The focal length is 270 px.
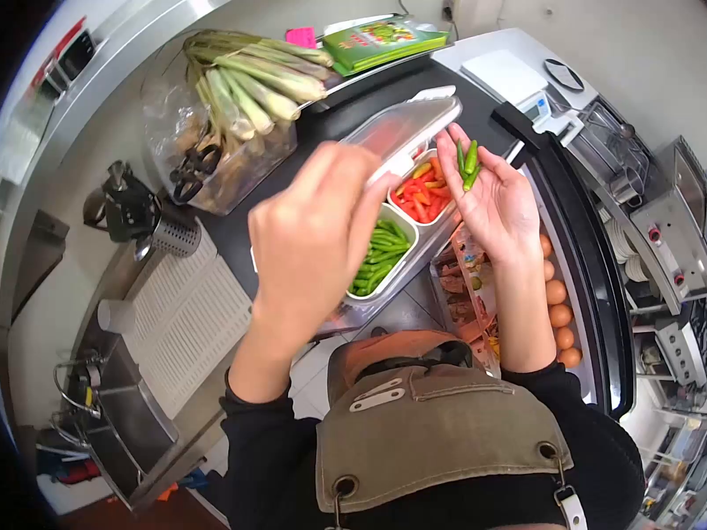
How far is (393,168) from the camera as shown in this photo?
17.2 centimetres

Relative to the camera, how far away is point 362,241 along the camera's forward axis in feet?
0.555

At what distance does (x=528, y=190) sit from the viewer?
0.209m

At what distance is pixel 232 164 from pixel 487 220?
0.306m

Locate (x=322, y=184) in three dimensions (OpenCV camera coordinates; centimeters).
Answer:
(-1.6, -4.1, 13.4)

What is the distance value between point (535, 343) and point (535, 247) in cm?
12.8

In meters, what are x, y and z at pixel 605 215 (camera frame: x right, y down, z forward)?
(1.114, -0.224, 0.797)

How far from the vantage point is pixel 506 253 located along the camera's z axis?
0.227 metres

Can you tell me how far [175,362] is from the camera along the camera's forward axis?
23.95 inches

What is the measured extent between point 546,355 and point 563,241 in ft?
0.645

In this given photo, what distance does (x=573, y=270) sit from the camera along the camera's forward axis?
0.328 meters

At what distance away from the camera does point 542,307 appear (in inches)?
9.66

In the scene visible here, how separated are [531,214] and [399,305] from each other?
1264mm

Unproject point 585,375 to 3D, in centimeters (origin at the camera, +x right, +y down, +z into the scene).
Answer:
(40.0, 20.1, 31.5)

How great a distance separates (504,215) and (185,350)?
0.779 metres

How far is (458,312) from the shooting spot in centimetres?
91.9

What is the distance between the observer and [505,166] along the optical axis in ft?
0.716
